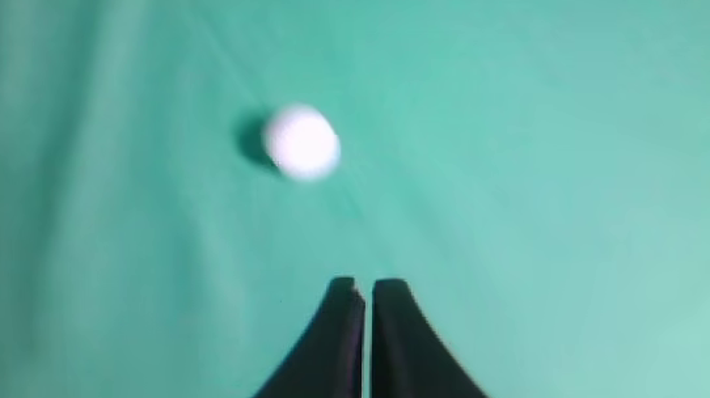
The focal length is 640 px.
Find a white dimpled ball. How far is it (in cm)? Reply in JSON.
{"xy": [300, 139], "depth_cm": 38.6}
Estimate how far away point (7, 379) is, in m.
0.377
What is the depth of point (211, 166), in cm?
41.5
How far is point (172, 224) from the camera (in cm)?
40.3
